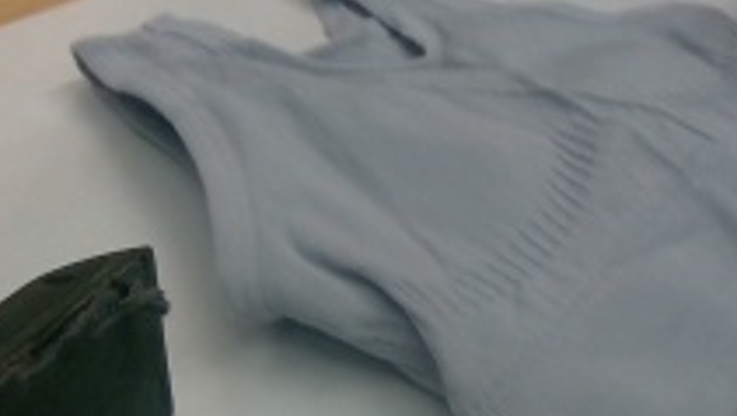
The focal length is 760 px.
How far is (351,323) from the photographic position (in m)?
0.22

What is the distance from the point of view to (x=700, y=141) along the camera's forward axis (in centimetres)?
26.8

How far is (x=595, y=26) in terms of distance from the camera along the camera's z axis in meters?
0.40

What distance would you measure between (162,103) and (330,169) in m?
0.07

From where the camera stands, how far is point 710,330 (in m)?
0.23

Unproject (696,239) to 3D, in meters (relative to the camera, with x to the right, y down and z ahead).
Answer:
(0.113, 0.011, 0.248)

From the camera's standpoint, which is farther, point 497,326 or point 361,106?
point 361,106

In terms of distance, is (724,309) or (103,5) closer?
(724,309)

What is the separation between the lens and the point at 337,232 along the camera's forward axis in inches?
9.31

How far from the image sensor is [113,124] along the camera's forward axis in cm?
35.3

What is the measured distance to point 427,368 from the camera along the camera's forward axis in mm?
218

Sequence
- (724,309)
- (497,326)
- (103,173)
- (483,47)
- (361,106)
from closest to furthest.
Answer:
(497,326), (724,309), (361,106), (103,173), (483,47)

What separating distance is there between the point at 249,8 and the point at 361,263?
0.27 meters

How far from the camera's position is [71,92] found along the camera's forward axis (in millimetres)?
377

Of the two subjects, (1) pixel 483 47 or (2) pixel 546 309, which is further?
(1) pixel 483 47

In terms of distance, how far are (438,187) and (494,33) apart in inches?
6.42

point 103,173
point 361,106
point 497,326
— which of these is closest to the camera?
point 497,326

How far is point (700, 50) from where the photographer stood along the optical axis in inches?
14.58

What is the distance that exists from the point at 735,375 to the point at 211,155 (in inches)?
7.14

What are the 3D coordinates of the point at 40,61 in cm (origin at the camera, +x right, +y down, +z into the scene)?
(-16.0, -7.2, 40.3)

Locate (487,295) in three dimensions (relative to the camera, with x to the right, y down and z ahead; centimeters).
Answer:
(3.5, 2.6, 22.1)

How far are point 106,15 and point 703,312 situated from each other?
0.36 m

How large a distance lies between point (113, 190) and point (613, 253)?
0.20m
